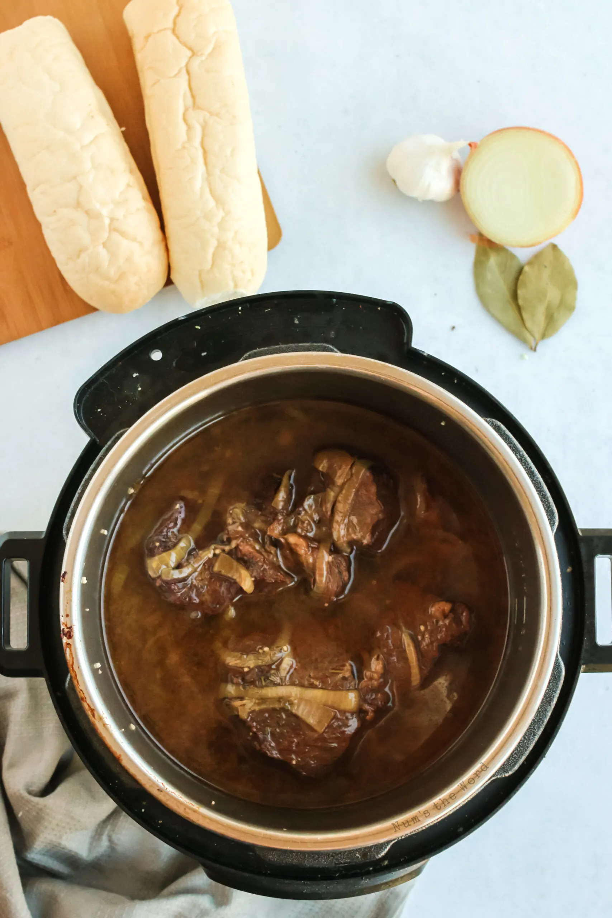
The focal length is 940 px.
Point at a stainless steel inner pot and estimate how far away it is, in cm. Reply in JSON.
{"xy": [519, 561], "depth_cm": 46.7}
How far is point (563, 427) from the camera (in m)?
0.600
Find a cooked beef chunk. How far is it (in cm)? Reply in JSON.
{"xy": [276, 538], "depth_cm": 48.8}
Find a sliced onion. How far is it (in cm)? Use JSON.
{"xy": [294, 695], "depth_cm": 48.2}
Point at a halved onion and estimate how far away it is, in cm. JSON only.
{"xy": [521, 186], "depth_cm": 57.8}
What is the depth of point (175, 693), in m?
0.479
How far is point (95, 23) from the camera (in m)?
0.570
